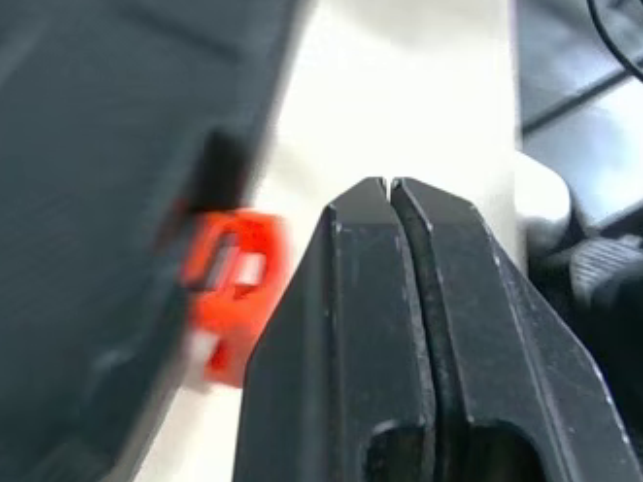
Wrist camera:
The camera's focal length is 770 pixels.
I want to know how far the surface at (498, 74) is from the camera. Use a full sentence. In this image, the depth of the surface at (498, 74) is roughly 31.9cm.
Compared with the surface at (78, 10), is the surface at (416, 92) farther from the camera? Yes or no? Yes
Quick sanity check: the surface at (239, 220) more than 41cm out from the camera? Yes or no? No
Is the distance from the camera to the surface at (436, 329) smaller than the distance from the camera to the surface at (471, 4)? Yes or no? Yes
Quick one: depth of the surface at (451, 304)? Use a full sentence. The surface at (451, 304) appears at a camera distance of 6.8cm.
